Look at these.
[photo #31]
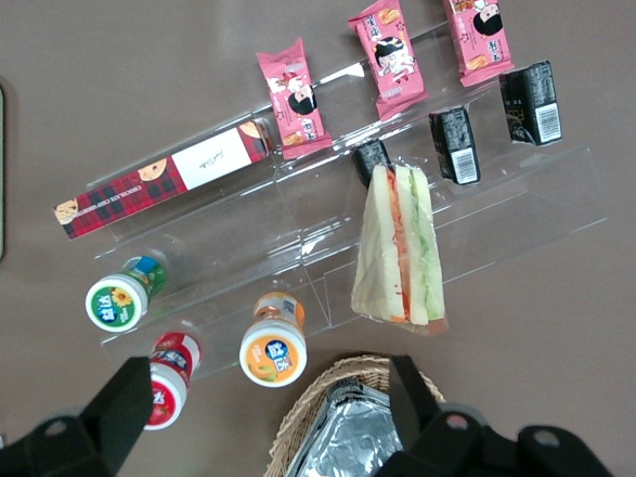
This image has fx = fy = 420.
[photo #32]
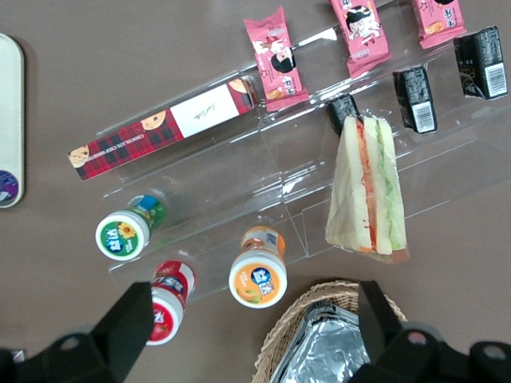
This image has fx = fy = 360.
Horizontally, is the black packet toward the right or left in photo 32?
right
